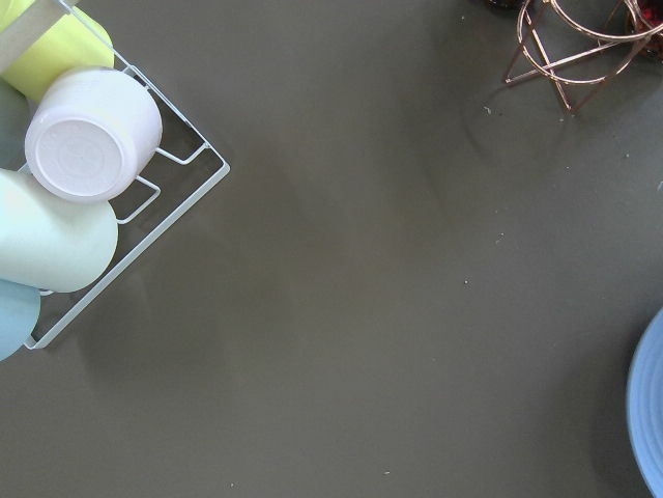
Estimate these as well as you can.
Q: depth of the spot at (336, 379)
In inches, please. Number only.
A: 15.3
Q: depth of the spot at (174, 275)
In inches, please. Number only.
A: 16.2
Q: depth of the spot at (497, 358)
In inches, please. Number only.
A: 15.0
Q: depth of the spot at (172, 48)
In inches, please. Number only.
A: 17.2
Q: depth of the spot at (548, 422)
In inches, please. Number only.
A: 14.6
